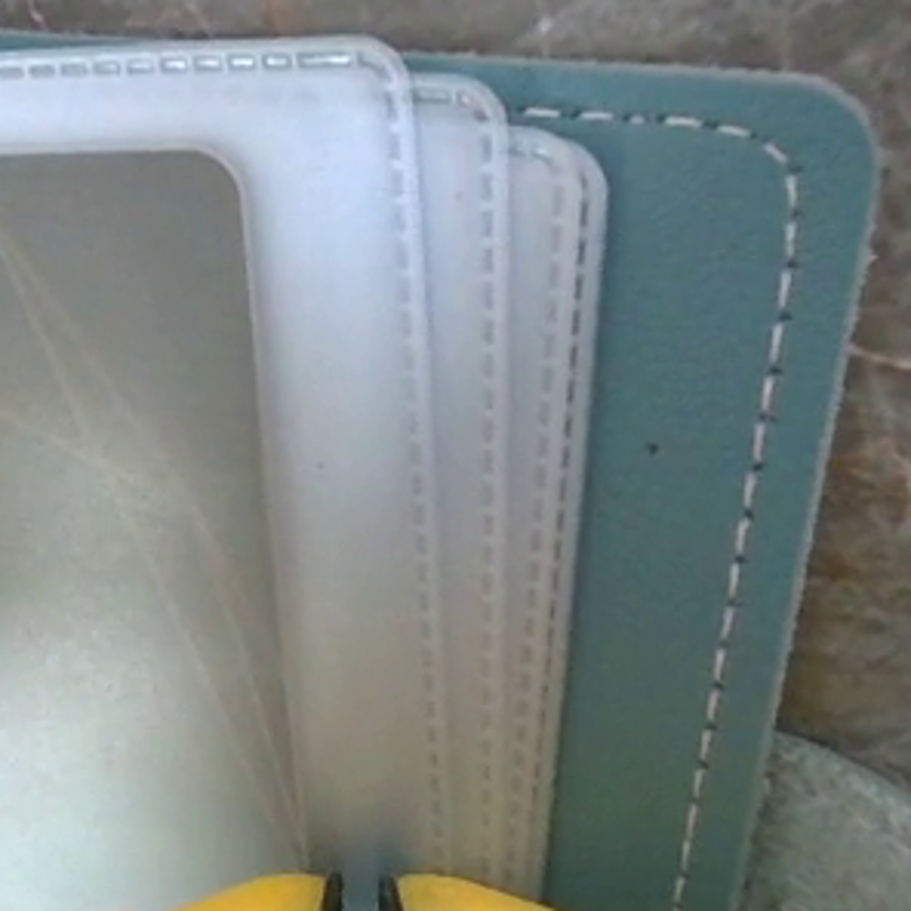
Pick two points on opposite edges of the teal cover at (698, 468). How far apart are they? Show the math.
True size: about 5.0 cm
Edges: (636, 69), (755, 823)
Size in the image = sqrt((755 - 636)^2 + (823 - 69)^2) = 763 px
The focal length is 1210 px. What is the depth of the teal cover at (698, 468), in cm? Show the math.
Distance = focal length * true size / size in the image = 1210 * 5.0 / 763 = 7.9 cm
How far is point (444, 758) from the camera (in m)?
0.085
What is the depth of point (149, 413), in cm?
7.9
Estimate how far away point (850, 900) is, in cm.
8.0
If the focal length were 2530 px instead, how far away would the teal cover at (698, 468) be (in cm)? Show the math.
Distance = focal length * true size / size in the image = 2530 * 5.0 / 763 = 16.6 cm
